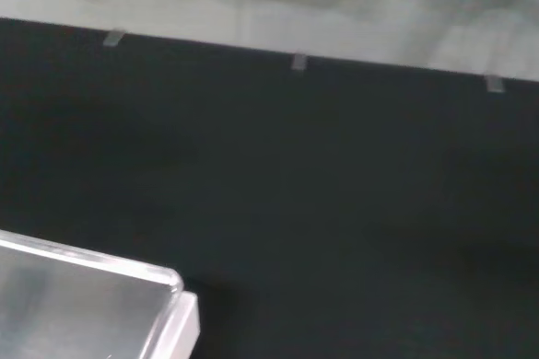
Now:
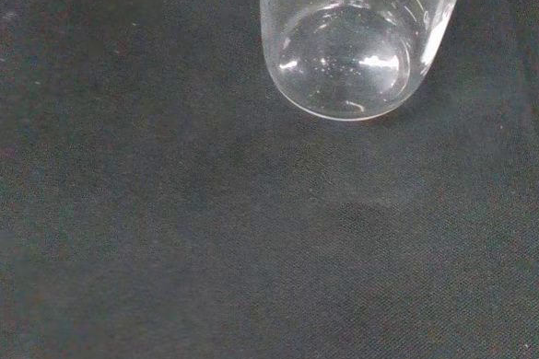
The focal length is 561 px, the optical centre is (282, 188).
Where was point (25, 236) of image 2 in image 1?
out of view
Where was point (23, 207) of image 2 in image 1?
out of view
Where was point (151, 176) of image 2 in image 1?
out of view
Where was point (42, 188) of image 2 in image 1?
out of view
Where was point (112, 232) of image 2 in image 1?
out of view
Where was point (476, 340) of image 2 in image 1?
out of view
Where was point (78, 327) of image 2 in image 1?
out of view
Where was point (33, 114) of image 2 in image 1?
out of view
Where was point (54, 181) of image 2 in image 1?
out of view
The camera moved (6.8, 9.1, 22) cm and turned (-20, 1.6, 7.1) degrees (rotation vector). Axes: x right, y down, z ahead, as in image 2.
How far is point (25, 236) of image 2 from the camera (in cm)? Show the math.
Match in image 1: out of view, so can't triangulate
Depth ≈ 18.0 cm
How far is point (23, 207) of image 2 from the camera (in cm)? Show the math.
Match in image 1: out of view, so can't triangulate
Depth ≈ 18.5 cm
